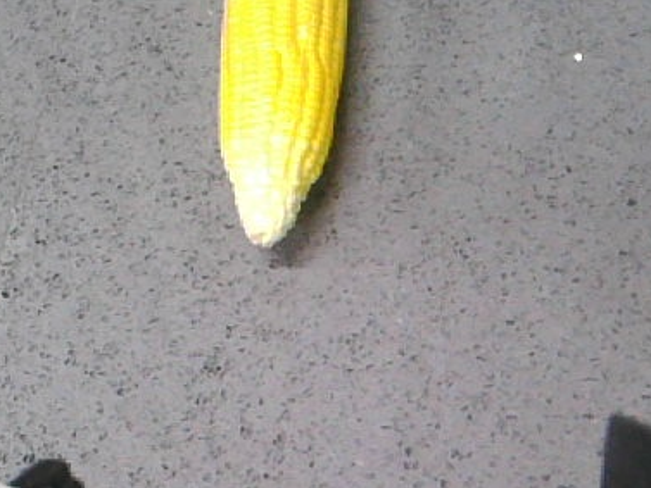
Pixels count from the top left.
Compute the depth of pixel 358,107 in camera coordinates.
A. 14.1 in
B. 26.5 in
A
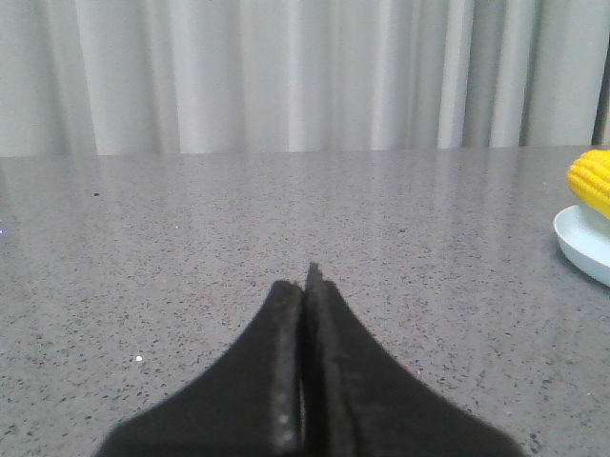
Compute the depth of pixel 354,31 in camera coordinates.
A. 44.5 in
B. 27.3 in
B
